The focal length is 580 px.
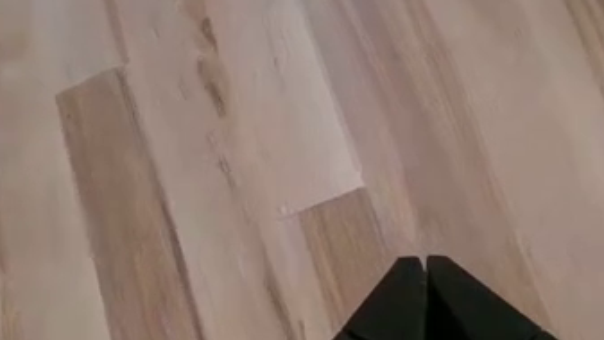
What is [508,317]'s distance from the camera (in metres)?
0.075

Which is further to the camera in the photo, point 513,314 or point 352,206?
point 352,206

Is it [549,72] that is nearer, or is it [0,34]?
[549,72]

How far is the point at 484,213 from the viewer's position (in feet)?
0.732

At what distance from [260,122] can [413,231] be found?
3.30 inches

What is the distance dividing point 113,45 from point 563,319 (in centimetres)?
24.0

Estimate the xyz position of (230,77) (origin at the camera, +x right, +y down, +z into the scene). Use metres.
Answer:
(-0.032, -0.042, 0.272)

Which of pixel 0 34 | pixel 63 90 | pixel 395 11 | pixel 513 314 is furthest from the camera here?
pixel 0 34

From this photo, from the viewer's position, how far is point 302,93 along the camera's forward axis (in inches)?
10.20

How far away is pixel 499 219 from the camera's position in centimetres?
22.1

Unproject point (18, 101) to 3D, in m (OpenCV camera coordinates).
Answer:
(-0.140, -0.034, 0.309)

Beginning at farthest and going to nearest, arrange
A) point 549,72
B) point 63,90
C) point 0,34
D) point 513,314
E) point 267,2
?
point 0,34 > point 63,90 > point 267,2 > point 549,72 > point 513,314

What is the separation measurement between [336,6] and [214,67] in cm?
6.3

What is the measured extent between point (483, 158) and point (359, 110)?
5.7 centimetres

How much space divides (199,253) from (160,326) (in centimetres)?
3.6

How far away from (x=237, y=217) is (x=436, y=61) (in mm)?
109

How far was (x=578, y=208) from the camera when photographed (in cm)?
21.2

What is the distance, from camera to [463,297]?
3.24 inches

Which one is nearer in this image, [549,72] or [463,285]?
[463,285]

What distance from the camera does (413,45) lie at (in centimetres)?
24.7

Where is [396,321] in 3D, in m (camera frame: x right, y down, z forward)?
(0.013, 0.020, 0.075)

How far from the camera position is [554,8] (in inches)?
9.05

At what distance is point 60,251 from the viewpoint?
0.931 ft
